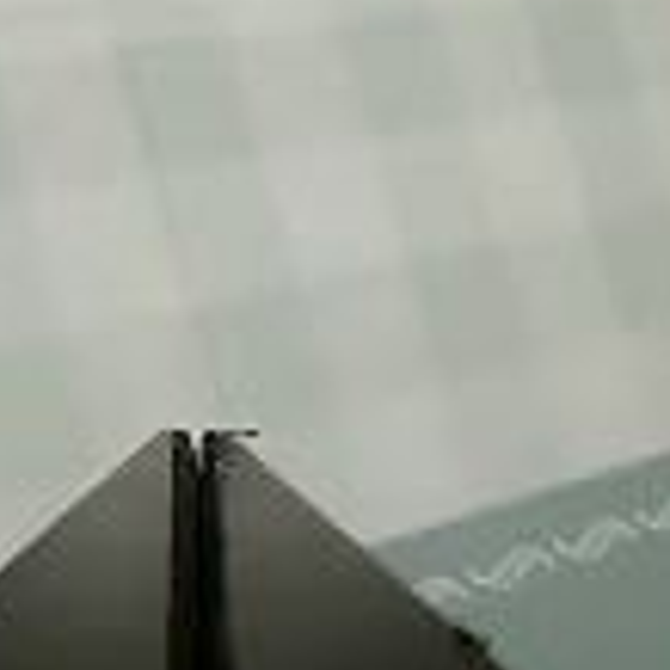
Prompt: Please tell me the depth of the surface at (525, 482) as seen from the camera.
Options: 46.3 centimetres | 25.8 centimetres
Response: 46.3 centimetres

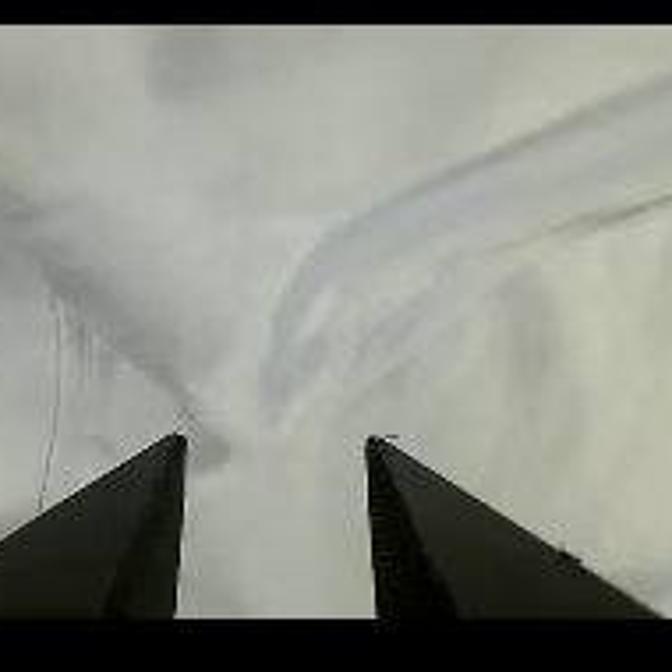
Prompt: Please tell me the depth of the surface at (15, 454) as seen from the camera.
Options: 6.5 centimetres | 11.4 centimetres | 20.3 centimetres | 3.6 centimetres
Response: 20.3 centimetres

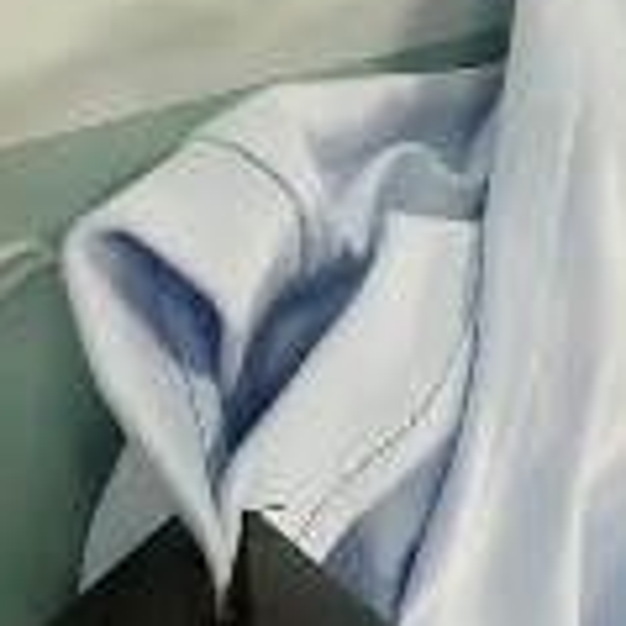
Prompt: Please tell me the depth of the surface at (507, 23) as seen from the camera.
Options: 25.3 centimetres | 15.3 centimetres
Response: 25.3 centimetres

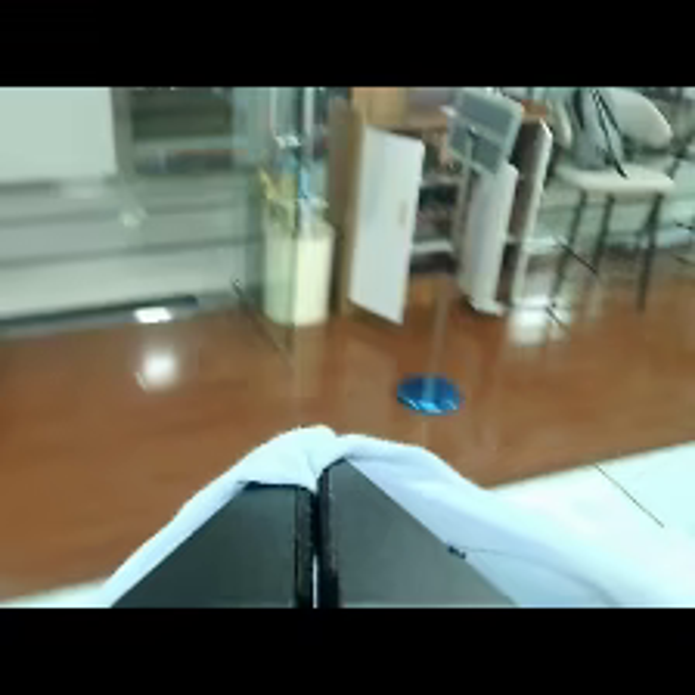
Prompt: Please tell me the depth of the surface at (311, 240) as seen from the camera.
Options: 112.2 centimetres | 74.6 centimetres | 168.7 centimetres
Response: 168.7 centimetres

